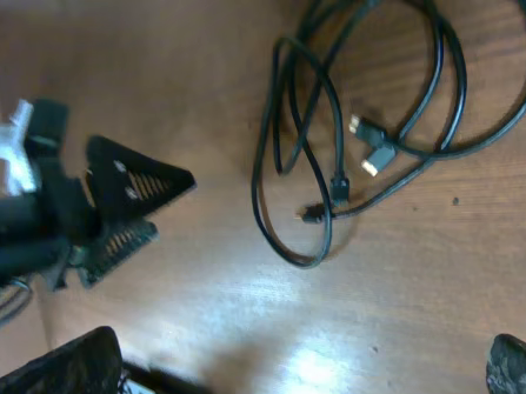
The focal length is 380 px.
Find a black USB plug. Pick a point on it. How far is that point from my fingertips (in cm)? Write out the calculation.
Where the fingertips would meet: at (306, 350), depth ≈ 9.5 cm
Black USB plug: at (370, 133), depth ≈ 27.5 cm
Ahead = object depth − fingertip depth = 27.5 − 9.5 = 18.0 cm
Right of the fingertips ≈ 4.5 cm
Down from the fingertips ≈ -9.0 cm
Distance = √(ahead² + right² + down²) = √(18.0² + 4.5² + (-9.0)²) = 20.6 cm
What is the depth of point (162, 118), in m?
0.461
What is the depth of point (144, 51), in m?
0.467
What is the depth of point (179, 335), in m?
0.510
